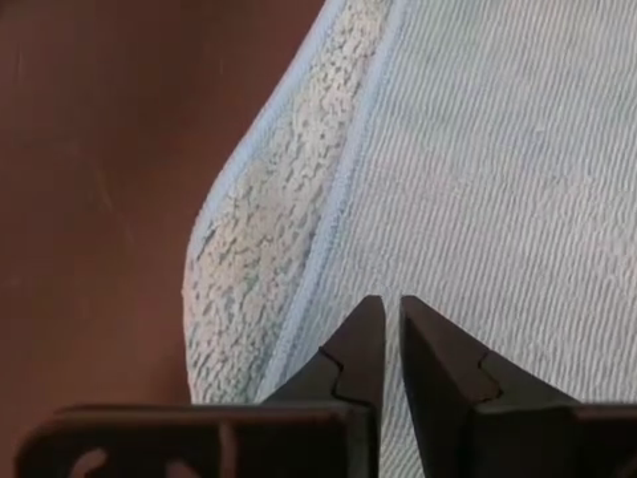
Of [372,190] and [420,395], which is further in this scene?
[372,190]

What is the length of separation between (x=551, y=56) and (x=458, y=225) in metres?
0.062

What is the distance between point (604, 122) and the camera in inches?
4.81

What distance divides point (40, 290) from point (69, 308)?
11mm

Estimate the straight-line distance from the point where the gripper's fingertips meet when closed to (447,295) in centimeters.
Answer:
2.1

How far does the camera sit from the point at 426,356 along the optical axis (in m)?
0.077

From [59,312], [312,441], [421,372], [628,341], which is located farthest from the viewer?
[59,312]

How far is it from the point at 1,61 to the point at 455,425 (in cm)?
17.3

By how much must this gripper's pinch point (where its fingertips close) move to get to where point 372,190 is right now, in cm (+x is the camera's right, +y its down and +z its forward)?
(-0.3, -3.5, 2.0)

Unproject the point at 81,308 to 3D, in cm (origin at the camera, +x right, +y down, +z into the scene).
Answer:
(-7.0, 2.1, 13.2)

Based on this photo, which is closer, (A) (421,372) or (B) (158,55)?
(A) (421,372)

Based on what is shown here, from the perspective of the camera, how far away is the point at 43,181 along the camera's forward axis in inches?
5.52

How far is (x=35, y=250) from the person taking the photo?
13.6 cm

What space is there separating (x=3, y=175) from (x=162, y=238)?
5.4cm

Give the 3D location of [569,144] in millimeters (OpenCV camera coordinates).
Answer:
(75, -29, 123)

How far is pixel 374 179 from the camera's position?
12.9cm

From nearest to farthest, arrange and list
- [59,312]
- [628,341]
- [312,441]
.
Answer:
[312,441], [628,341], [59,312]

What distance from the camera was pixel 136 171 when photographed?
0.140 metres

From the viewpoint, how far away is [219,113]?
0.142 meters

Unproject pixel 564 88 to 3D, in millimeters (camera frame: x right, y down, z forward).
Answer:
(76, -47, 126)

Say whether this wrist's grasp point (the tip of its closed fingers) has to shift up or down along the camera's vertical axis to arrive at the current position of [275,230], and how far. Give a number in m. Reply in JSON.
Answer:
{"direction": "up", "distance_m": 0.023}

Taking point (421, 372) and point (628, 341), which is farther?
point (628, 341)

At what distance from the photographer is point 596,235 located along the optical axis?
11.7cm

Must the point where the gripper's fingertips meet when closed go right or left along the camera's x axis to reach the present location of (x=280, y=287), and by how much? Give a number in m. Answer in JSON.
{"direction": "left", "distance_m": 0.030}

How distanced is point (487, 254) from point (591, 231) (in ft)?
0.100

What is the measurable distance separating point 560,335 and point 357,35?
0.109 meters

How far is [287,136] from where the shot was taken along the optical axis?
0.421 ft
